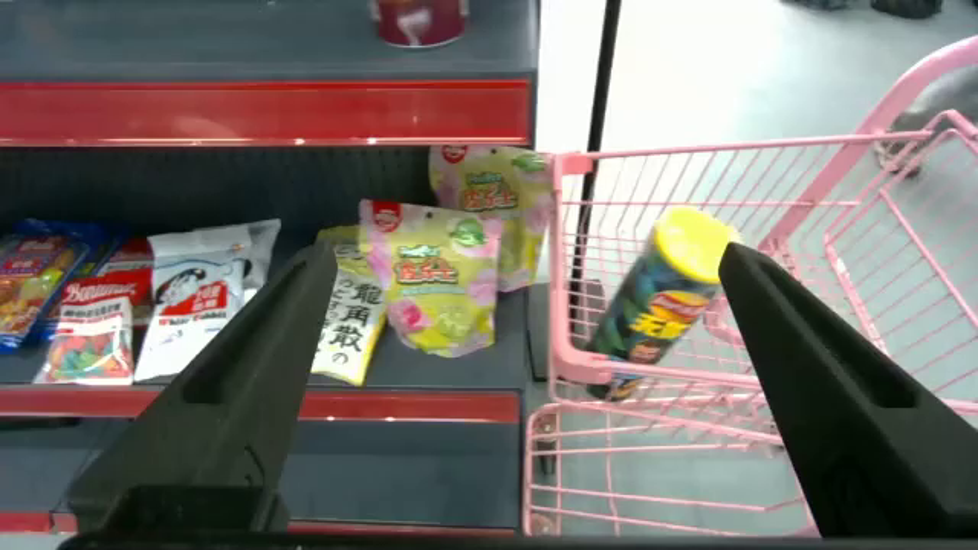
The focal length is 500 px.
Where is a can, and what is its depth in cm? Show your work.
Position in the image: (670, 284)
Endpoints: (629, 271), (701, 312)
Apparent size = √((701 − 629)² + (312 − 271)²) = 83 px
Actual size ≈ 6.5 cm
Distance = focal length × actual size ÷ apparent size = 500 × 6.5 ÷ 83 = 39.2 cm
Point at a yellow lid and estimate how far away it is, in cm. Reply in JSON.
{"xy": [694, 236], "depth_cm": 38.1}
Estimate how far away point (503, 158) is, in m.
0.666
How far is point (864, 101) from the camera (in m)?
2.229
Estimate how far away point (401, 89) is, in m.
0.324
